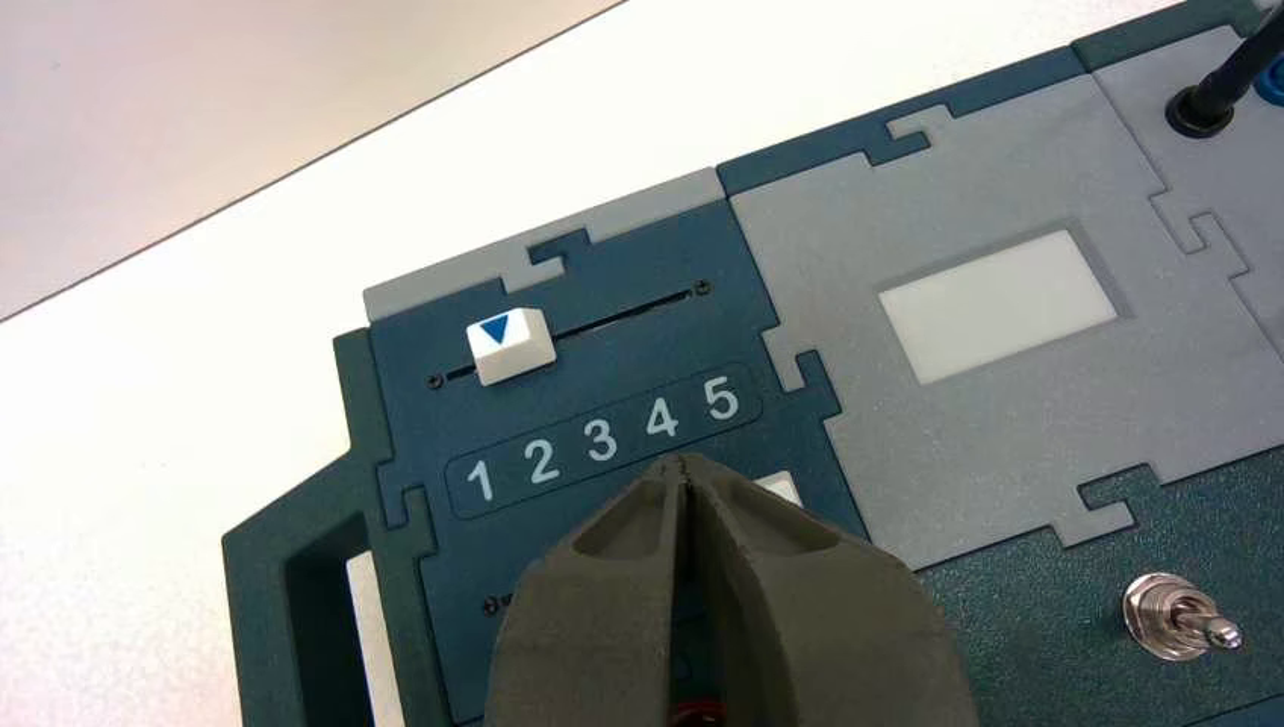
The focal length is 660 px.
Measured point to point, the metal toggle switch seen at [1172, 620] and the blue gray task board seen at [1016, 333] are 6.5 cm apart.
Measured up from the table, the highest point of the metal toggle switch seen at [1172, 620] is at 9.2 cm.
